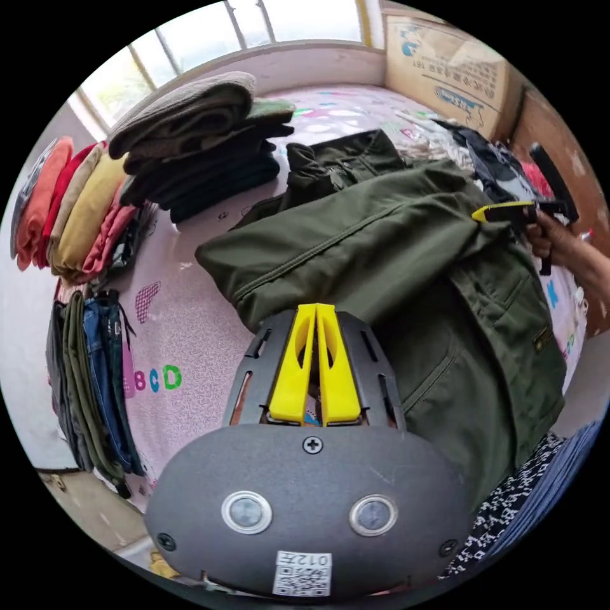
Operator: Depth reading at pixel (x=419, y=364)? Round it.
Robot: From the look of it, pixel (x=419, y=364) is 21 centimeters from the camera.
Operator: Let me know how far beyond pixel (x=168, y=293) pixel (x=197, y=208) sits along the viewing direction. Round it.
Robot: Behind pixel (x=168, y=293), at a greater camera distance, sits pixel (x=197, y=208), by 5 centimeters.
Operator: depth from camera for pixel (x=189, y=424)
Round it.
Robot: Measured from the camera, pixel (x=189, y=424) is 22 centimeters away.
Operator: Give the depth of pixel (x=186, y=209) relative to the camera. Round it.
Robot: Pixel (x=186, y=209) lies at roughly 33 centimeters from the camera.
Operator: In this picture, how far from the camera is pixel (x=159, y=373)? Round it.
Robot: The distance between the lens and pixel (x=159, y=373) is 25 centimeters.
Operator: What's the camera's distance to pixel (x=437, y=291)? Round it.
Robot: In camera coordinates, pixel (x=437, y=291) has a depth of 22 centimeters.
